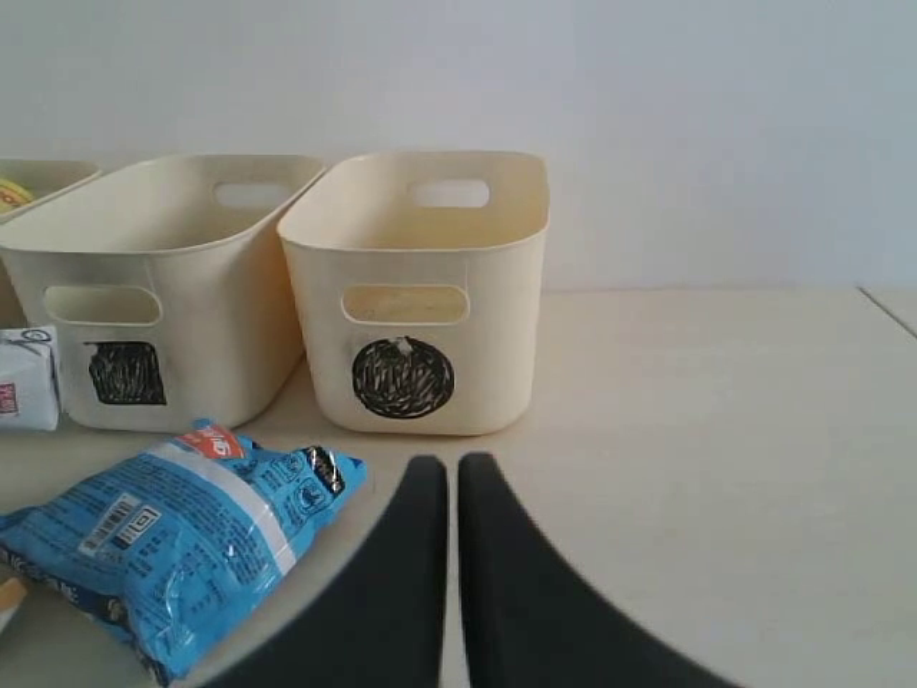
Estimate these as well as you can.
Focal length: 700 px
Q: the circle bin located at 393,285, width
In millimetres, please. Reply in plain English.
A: Side to side, the width of the circle bin located at 393,285 is about 157 millimeters.
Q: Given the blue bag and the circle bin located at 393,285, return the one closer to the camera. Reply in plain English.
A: Of the blue bag and the circle bin located at 393,285, the one in front from the camera's view is the blue bag.
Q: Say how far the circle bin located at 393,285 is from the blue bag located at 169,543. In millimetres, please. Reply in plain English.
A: The real-world distance between the circle bin located at 393,285 and the blue bag located at 169,543 is approximately 183 millimeters.
